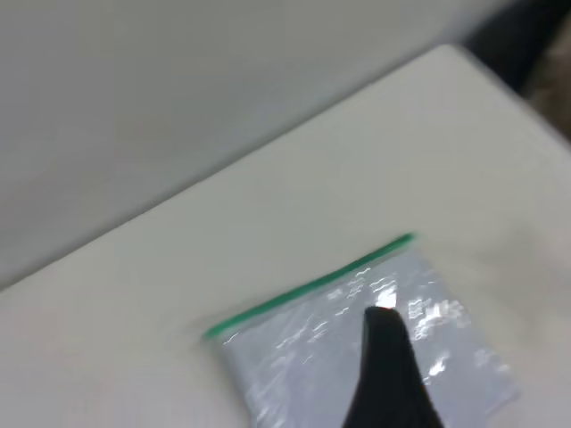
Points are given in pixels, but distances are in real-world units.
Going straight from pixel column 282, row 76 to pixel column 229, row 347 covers 31.7 cm.
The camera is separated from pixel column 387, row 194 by 69.7 cm.
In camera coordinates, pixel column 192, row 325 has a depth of 60.3 cm.
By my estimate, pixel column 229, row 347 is 59.3 cm from the camera.
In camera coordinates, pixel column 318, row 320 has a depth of 61.2 cm.
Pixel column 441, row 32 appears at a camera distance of 80.6 cm.
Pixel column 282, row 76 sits 64.5 cm from the camera.
